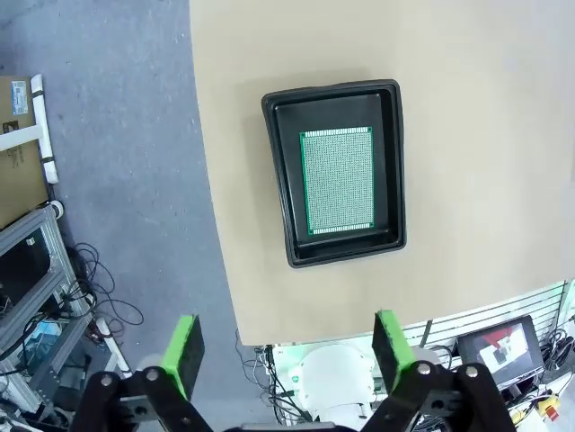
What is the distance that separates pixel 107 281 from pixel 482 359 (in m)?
1.544

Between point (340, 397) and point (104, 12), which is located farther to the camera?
point (104, 12)

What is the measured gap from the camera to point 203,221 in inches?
51.09

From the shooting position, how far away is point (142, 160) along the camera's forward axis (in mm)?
1184

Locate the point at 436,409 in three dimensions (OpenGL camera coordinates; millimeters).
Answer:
(51, -65, -89)

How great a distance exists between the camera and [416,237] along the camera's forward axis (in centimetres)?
39.2

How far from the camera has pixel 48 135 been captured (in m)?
1.096

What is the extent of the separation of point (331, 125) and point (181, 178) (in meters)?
1.008

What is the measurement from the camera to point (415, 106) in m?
0.330

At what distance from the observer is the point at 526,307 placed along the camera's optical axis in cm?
65.2

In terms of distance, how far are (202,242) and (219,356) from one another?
27.06 inches

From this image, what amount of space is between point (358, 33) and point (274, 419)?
217.7cm

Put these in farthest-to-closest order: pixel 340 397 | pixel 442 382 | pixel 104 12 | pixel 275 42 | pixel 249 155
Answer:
pixel 104 12 → pixel 340 397 → pixel 249 155 → pixel 275 42 → pixel 442 382

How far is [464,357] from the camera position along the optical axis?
24.67 inches

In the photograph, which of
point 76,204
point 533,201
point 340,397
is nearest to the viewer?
point 533,201

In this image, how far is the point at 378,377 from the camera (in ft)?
2.084

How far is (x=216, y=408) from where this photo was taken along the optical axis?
1.785m

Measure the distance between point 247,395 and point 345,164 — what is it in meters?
1.808

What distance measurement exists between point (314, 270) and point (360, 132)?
0.176 meters

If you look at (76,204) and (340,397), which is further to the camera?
(76,204)

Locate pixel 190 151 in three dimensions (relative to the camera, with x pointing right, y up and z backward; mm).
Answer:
(-371, 261, -1185)

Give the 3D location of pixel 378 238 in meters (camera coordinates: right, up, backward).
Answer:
(0.108, -0.022, -0.375)
